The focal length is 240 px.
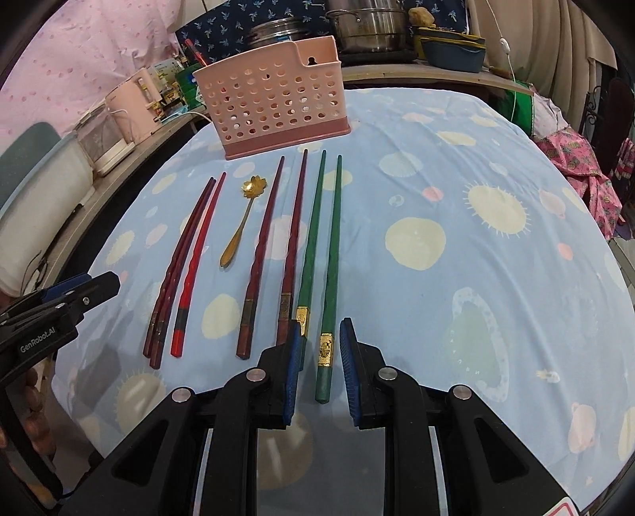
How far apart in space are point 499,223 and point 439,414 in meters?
0.171

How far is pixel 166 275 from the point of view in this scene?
20.1 cm

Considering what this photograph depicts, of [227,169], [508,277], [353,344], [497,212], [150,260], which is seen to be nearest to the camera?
[353,344]

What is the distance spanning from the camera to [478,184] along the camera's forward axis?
19.3 cm

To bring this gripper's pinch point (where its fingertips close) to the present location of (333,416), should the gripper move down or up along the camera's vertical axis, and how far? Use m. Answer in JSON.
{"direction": "down", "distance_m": 0.042}

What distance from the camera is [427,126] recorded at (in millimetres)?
282

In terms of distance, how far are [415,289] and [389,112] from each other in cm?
32.2

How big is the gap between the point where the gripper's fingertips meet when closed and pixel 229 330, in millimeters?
68

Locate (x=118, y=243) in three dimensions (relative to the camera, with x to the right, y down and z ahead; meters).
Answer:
(-0.294, -0.033, 0.271)

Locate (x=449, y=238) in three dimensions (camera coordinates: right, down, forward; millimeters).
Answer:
(97, -21, 164)

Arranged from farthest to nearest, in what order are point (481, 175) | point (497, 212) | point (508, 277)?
point (481, 175)
point (497, 212)
point (508, 277)

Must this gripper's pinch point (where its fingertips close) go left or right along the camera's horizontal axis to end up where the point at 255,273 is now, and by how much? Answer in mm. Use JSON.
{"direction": "left", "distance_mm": 48}

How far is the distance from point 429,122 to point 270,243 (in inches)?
11.52

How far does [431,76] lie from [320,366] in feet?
2.421

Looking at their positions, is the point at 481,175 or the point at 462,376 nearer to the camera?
the point at 462,376

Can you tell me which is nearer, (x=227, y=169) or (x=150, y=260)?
(x=150, y=260)

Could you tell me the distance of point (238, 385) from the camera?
0.230ft

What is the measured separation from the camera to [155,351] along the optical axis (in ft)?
0.503

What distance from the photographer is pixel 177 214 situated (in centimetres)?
26.5

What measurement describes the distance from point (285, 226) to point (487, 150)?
26.3 cm

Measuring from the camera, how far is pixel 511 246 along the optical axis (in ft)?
0.484

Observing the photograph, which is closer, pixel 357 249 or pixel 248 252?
pixel 357 249

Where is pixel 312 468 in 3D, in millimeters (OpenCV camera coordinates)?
(-3, 104, 95)

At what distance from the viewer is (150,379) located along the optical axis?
0.464ft

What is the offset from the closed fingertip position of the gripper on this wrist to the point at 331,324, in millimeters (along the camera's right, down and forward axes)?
(6, -3, 14)

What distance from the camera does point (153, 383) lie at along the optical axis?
5.49 inches

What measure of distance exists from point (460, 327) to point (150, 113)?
37.39 inches
